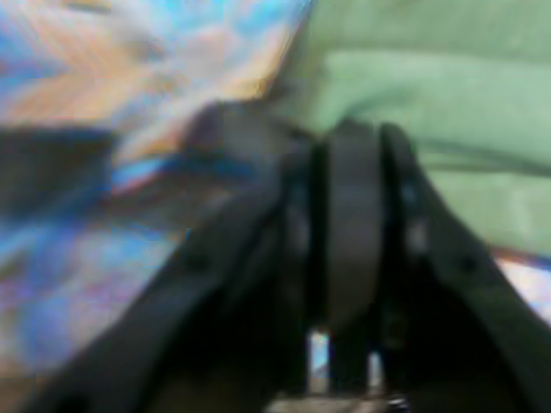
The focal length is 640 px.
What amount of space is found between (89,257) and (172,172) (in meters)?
0.04

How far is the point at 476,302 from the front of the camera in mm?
75

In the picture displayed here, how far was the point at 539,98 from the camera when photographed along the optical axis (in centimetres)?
20.1

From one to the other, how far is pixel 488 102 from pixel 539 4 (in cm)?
3.5

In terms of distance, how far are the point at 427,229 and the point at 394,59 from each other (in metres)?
0.11

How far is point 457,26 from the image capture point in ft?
0.64

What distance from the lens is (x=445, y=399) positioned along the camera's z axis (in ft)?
0.28

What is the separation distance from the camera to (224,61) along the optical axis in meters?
0.19

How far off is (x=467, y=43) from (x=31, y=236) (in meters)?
0.15

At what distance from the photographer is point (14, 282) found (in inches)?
7.99

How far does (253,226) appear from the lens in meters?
0.10

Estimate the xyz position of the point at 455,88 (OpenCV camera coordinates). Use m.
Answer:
(0.058, -0.038, 0.198)

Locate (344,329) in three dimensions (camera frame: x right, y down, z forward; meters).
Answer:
(0.011, 0.019, 0.100)

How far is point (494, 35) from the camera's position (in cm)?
19.6

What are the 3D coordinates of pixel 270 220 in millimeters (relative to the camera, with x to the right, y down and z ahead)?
(0, 2, 98)

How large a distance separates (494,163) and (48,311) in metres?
0.15

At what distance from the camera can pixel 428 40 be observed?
0.19m
